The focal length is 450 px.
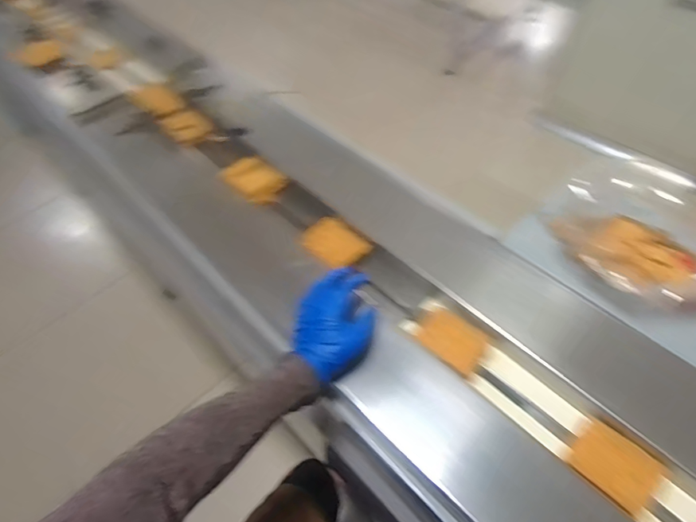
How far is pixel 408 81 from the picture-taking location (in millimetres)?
2443

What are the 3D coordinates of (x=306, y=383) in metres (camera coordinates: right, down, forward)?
(-0.046, 0.139, 0.510)

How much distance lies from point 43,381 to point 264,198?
4.417 ft

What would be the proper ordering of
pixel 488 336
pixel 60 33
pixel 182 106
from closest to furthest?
pixel 488 336, pixel 182 106, pixel 60 33

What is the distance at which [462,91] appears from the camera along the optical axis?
2405 mm

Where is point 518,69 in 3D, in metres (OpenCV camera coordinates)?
(0.892, -1.000, 2.396)

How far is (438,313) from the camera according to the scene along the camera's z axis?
2.094 ft

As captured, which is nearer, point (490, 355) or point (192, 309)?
point (490, 355)

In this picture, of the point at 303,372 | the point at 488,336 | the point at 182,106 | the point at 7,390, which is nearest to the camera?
the point at 303,372

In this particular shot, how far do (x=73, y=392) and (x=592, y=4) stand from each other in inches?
94.54

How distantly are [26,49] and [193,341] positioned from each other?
981 mm

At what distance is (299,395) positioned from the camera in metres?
0.505

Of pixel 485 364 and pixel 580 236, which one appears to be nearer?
pixel 485 364

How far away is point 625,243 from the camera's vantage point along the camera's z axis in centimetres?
67.5

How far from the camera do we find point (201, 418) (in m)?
0.430

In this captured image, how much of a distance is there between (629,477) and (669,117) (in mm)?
1769

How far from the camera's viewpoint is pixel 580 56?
1.873 metres

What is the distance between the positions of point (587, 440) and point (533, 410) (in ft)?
0.212

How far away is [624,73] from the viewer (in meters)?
1.830

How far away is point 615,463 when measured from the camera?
0.519m

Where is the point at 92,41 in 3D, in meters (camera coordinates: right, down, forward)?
(-0.650, -0.558, 1.151)

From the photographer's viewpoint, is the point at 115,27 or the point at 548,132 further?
the point at 548,132

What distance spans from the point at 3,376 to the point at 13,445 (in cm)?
23.5
